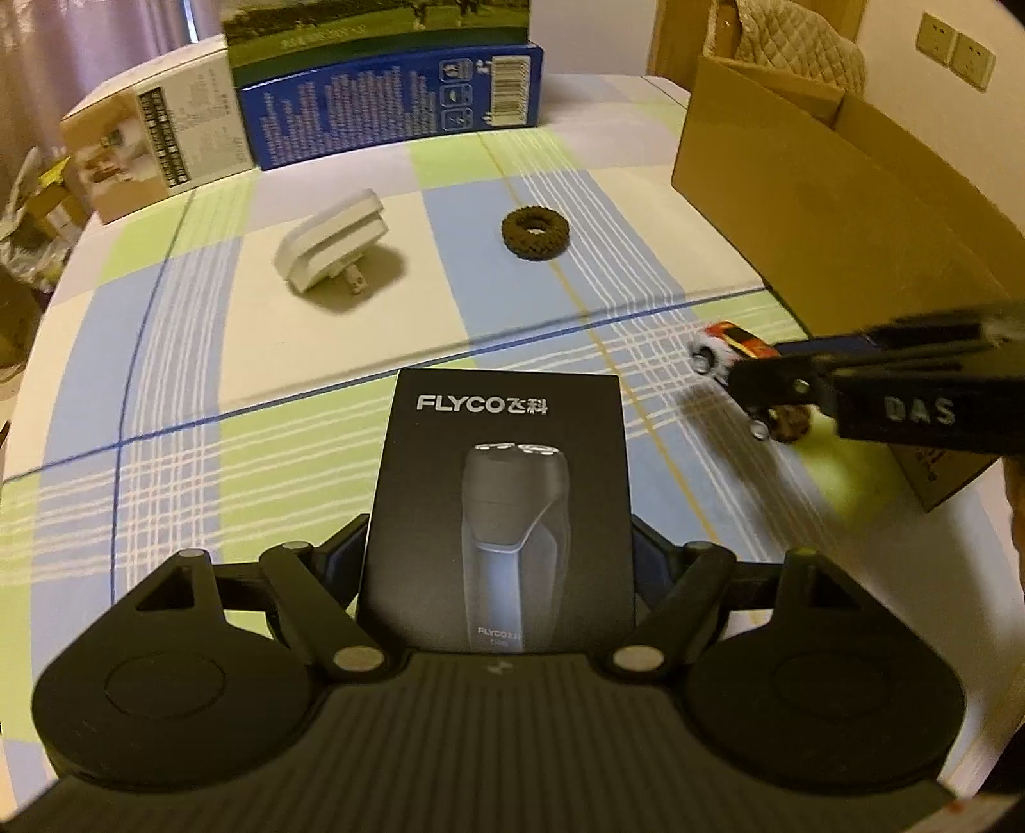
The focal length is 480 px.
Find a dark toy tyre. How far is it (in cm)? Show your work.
Location: (535, 232)
Endpoints: (502, 233), (569, 233)
Span in pixels = 569 - 502 = 67 px
True span ~ 4.4 cm
Depth = focal length * true span / span in pixels = 480 * 4.4 / 67 = 31.5 cm
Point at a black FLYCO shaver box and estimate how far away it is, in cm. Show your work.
Location: (500, 539)
Endpoints: (373, 507), (630, 517)
Span in pixels = sqrt((630 - 373)**2 + (517 - 507)**2) = 257 px
True span ~ 7.5 cm
Depth = focal length * true span / span in pixels = 480 * 7.5 / 257 = 14.0 cm
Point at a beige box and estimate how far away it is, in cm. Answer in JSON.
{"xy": [859, 227], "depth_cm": 20.7}
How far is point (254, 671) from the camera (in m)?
0.052
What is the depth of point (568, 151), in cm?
39.8
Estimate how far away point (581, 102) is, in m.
0.479
